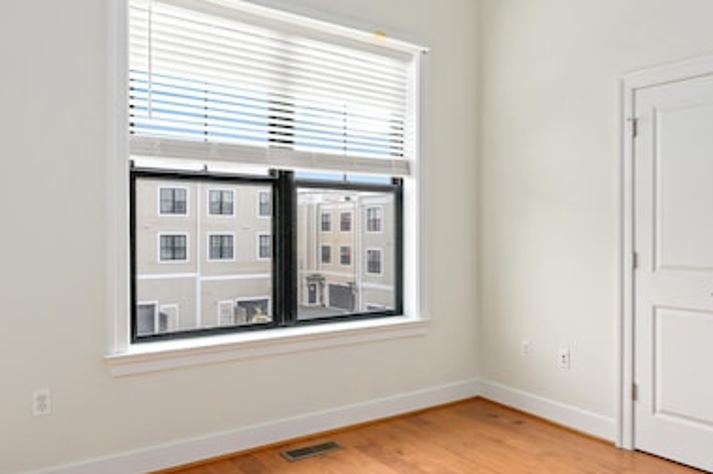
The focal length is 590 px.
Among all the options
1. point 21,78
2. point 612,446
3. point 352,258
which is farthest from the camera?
point 352,258

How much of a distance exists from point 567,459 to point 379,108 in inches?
96.6

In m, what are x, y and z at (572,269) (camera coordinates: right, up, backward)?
(1.40, -0.21, -3.77)

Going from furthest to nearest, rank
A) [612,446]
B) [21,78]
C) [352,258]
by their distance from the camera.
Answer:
[352,258] > [612,446] > [21,78]

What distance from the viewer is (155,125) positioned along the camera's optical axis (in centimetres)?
314

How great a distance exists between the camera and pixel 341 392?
12.4ft

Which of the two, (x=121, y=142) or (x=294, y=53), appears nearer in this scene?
(x=121, y=142)

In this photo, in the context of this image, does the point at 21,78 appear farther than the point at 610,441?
No

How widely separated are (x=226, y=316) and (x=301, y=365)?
537mm

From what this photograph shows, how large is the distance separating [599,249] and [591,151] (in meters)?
0.61

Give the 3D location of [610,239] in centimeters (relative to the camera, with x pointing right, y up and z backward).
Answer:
(155, -2, -354)

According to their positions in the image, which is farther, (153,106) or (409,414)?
(409,414)

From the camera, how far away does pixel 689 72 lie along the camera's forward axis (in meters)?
3.11

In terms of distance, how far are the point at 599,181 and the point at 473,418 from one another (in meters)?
1.76

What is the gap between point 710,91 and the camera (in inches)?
119

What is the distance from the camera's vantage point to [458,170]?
14.3 feet

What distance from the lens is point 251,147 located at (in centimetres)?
343

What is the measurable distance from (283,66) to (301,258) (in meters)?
1.18

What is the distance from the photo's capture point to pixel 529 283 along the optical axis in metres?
4.07

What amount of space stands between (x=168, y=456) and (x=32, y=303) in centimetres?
103

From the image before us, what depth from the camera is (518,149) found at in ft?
13.6

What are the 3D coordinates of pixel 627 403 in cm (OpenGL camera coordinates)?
(160, -98, -343)

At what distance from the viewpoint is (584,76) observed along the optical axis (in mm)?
3680
